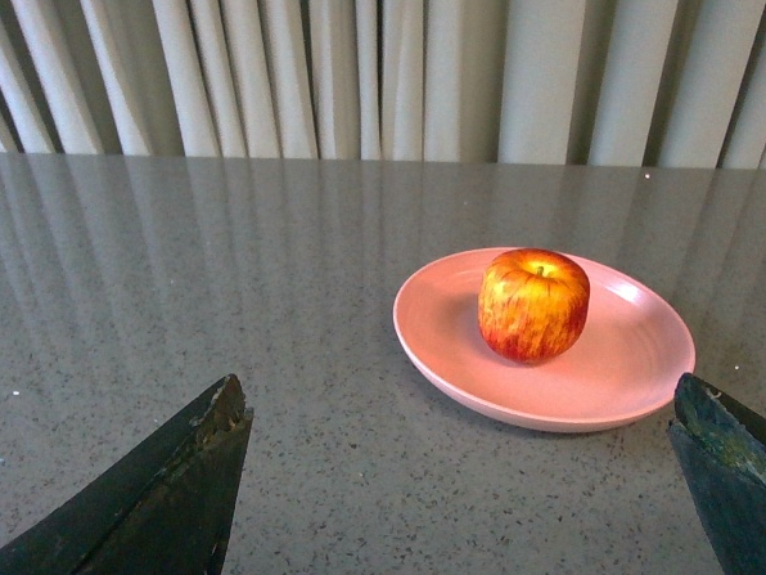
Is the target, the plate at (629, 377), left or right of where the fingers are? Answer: Right, judging by the image.
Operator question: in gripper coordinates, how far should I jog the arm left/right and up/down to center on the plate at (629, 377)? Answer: It's 13.4 cm to the right and 15.0 cm down.
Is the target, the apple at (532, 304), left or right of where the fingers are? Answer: Right, judging by the image.
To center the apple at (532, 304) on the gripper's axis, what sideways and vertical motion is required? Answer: In the gripper's own frame, pointing the fingers straight at the apple at (532, 304) calls for a shift of 6.6 cm to the right and 9.5 cm down.
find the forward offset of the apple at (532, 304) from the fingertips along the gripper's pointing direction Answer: Around 17.2 cm to go.
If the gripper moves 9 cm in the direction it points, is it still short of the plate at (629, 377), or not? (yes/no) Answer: yes
